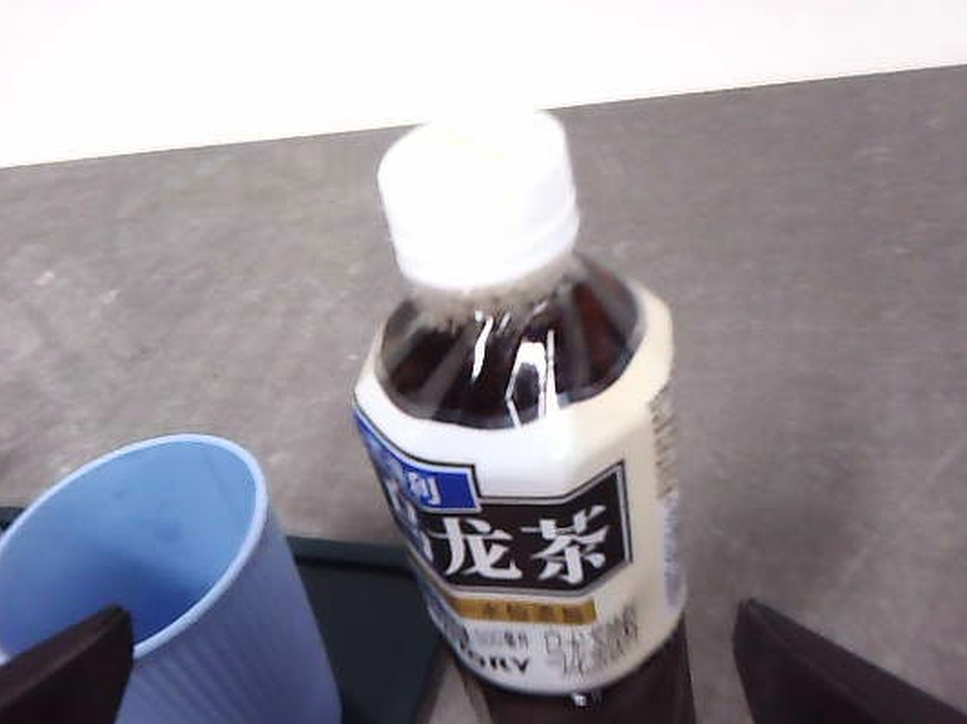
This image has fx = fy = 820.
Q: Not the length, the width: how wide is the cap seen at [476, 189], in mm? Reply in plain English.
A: In reality, the cap seen at [476, 189] is 29 mm wide.
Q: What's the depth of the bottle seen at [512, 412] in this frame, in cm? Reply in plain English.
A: The bottle seen at [512, 412] lies at roughly 13.3 cm from the camera.
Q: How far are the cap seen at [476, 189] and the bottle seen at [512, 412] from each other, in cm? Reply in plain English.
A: A straight line from the cap seen at [476, 189] to the bottle seen at [512, 412] would be 3.6 cm long.
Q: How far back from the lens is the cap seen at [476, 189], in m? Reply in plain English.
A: In camera coordinates, the cap seen at [476, 189] has a depth of 0.117 m.
